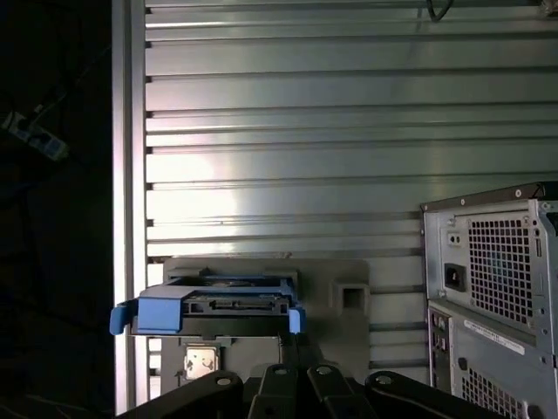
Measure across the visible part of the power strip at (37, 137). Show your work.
Actual size ≈ 24.4 cm
Edge pixels: (7, 118), (66, 156)
Size in pixels = sqrt((66 - 7)^2 + (156 - 118)^2) = 70 px
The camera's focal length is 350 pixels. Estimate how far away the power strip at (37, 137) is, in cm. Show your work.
Depth = focal length * actual size / size in pixels = 350 * 24.4 / 70 = 122.0 cm
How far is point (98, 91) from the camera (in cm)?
121.6
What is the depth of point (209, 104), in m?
0.380
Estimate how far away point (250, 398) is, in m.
0.108
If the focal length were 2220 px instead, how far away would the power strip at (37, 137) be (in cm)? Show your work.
Depth = focal length * actual size / size in pixels = 2220 * 24.4 / 70 = 773.8 cm
